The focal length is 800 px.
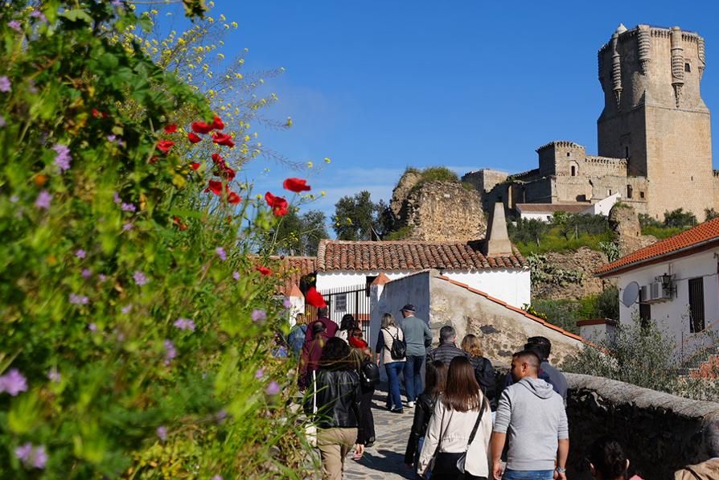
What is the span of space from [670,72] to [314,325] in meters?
77.9

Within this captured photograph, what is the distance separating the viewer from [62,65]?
249cm

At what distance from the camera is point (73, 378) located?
1658mm

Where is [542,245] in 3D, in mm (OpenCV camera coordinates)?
(12044, 373, 52705)

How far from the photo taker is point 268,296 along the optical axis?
4.20 m

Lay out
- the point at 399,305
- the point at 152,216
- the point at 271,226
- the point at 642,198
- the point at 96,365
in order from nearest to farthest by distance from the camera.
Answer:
the point at 96,365, the point at 152,216, the point at 271,226, the point at 399,305, the point at 642,198

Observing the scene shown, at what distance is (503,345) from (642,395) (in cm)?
838

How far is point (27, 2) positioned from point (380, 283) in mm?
17935

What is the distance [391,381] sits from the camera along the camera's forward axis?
1409cm

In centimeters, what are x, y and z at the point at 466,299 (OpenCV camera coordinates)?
(215, 120, 1614)

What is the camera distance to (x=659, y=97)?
7674 centimetres

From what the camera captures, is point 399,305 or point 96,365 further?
point 399,305

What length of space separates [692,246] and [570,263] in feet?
79.0

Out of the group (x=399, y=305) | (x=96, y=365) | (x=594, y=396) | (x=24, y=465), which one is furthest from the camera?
(x=399, y=305)

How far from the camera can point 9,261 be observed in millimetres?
1553

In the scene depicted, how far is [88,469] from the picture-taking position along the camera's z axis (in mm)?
1508

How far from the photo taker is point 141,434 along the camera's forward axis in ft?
5.29

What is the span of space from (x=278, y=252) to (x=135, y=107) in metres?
1.99

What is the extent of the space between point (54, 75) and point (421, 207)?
2860 cm

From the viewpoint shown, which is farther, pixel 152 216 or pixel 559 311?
pixel 559 311

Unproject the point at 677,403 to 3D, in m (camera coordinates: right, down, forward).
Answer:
(2.67, 1.37, 6.69)

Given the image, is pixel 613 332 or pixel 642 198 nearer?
pixel 613 332

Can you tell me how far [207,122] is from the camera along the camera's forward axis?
3.32 meters
